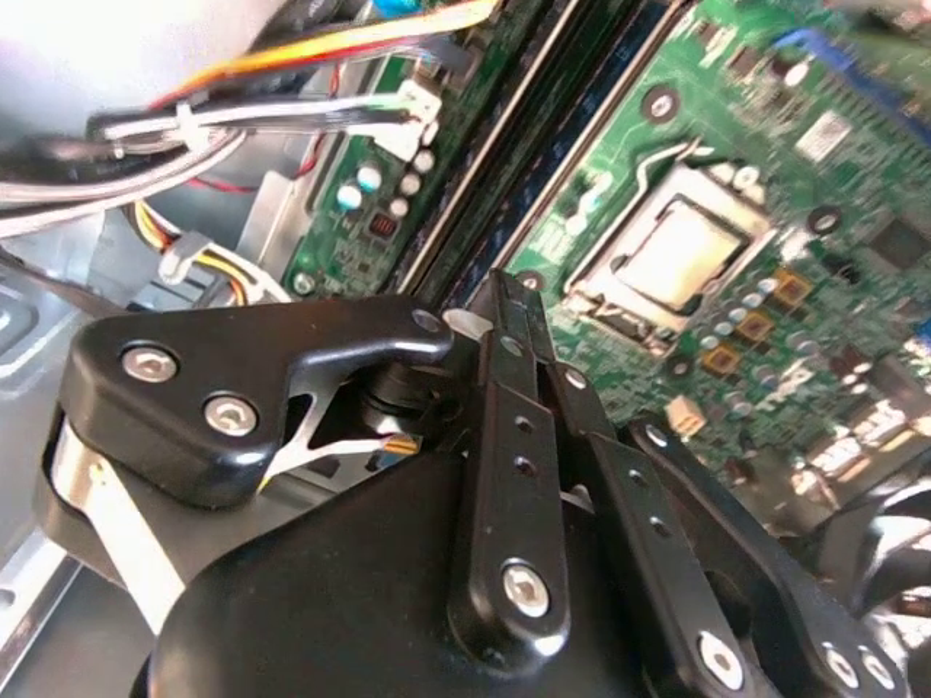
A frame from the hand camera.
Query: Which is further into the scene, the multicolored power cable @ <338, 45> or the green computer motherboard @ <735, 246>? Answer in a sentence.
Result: The green computer motherboard lies farther out.
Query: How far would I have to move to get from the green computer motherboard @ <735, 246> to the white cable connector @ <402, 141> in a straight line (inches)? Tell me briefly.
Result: approx 4.8 inches
